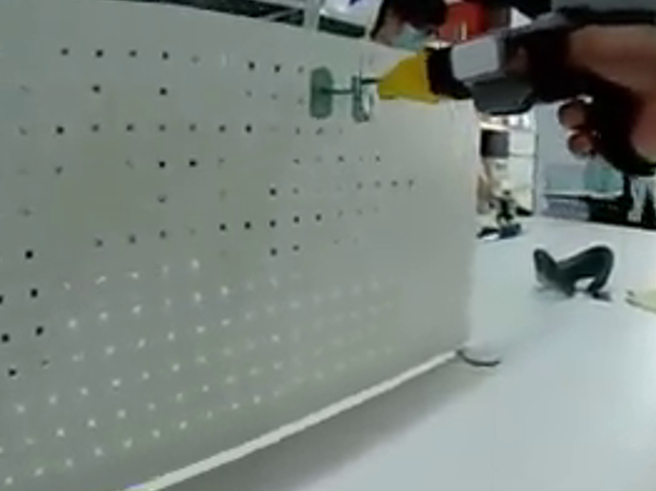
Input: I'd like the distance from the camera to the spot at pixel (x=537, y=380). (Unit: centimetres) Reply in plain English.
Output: Depth: 58.7 centimetres.
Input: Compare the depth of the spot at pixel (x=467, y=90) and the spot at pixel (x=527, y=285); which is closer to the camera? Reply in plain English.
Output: The nearer one is the spot at pixel (x=467, y=90).
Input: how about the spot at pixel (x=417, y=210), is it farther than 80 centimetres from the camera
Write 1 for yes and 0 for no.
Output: 0
